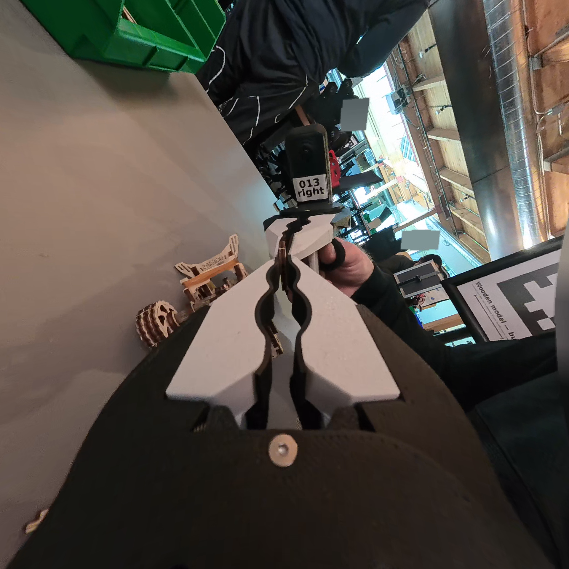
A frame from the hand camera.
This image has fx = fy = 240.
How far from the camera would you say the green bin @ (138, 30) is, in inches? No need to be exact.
8 inches from the camera.

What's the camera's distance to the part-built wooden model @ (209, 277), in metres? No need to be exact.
Depth: 0.17 metres.

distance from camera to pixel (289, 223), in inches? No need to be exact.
9 inches or so.

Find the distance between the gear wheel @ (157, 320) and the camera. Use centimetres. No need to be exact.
Around 15 centimetres.

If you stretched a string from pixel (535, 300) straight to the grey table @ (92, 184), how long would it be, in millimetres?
721 millimetres

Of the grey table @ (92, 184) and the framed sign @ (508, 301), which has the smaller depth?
The grey table is closer to the camera.

